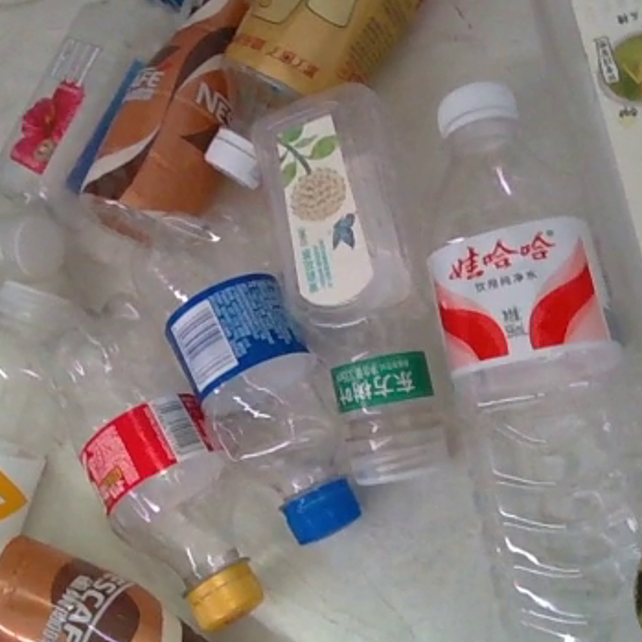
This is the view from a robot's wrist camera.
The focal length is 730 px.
1. Would tapping the brown bottle at (48, 620) from the left move it closer to the middle of the image?
yes
2. After swapping the brown bottle at (48, 620) with the blue-capped bottle at (249, 366), is the blue-capped bottle at (249, 366) on the left or right side of the brown bottle at (48, 620), as seen by the camera?
left
3. If someone assumed the blue-capped bottle at (249, 366) was exactly as large as the yellow cap at (229, 596), would they underestimate or overestimate the size of the blue-capped bottle at (249, 366)?
underestimate
